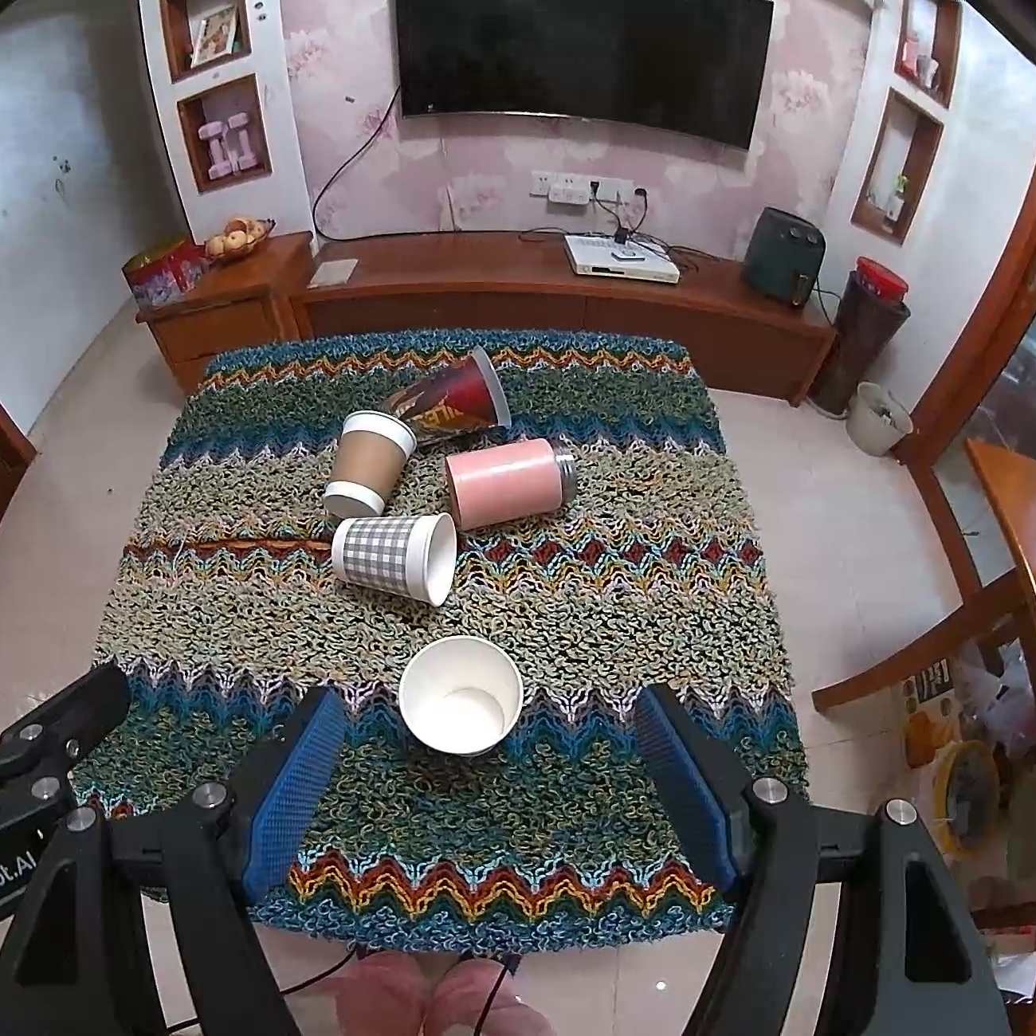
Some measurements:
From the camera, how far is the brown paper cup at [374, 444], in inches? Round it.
16 in

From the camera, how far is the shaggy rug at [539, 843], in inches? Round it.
12 in

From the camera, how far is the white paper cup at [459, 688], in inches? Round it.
12 in

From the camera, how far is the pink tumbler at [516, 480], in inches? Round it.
16 in

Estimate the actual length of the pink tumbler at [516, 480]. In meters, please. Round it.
0.11 m

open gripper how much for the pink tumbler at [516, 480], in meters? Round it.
0.06 m

